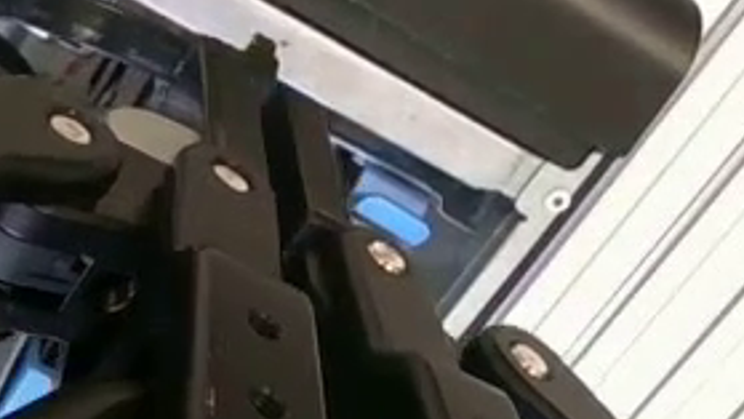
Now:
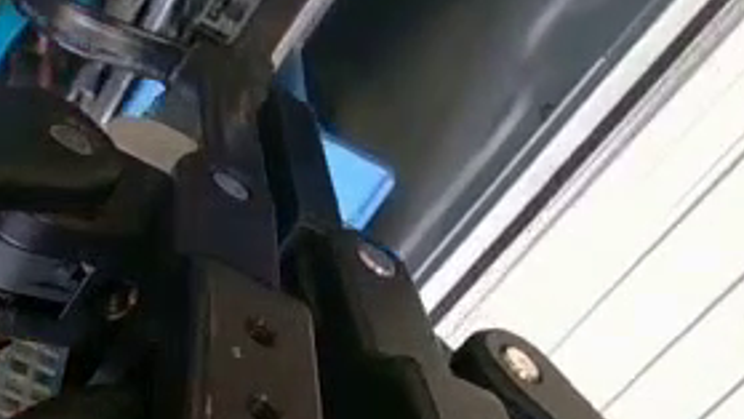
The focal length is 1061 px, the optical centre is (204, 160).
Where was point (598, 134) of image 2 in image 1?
out of view
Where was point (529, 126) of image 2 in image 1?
hidden
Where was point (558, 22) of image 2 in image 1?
hidden
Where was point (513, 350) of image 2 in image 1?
on the gripper
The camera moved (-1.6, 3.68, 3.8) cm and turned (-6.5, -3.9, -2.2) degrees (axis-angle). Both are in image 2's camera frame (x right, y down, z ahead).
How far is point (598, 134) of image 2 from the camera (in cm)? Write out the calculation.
In image 1: out of view, so can't triangulate
Depth ≈ 18.6 cm
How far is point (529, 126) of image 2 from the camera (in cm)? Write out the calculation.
In image 1: hidden, so can't triangulate
Depth ≈ 19.8 cm
